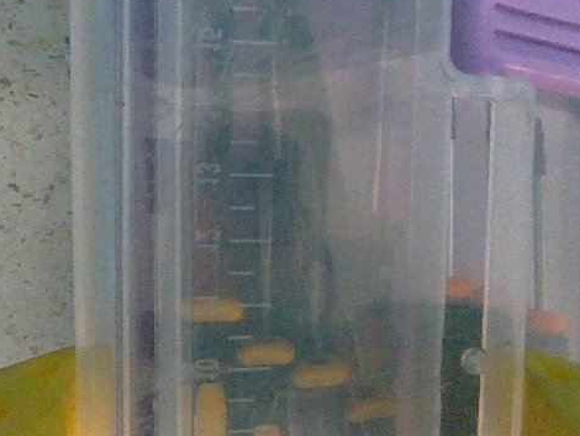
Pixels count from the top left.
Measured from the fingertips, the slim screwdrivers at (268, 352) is 0.3 in away.
